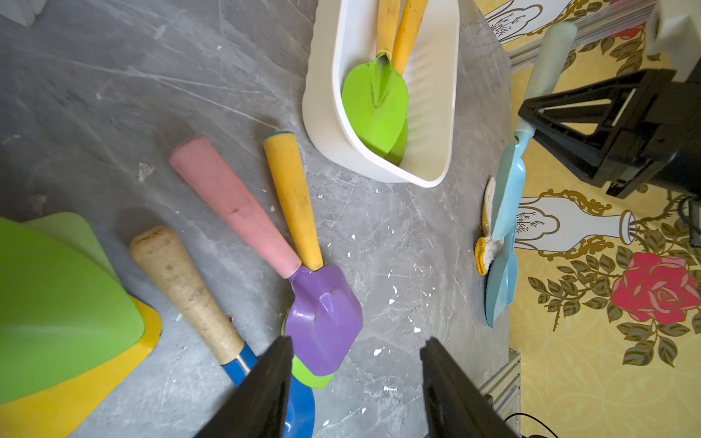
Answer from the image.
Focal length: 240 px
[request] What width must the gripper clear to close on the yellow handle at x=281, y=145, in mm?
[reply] 22 mm.
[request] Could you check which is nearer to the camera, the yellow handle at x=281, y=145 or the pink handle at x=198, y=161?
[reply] The pink handle.
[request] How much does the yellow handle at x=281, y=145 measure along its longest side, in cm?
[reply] 10.0 cm.
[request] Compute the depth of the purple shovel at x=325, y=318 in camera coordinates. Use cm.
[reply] 19.2 cm.
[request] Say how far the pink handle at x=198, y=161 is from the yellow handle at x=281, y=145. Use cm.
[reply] 5.6 cm.
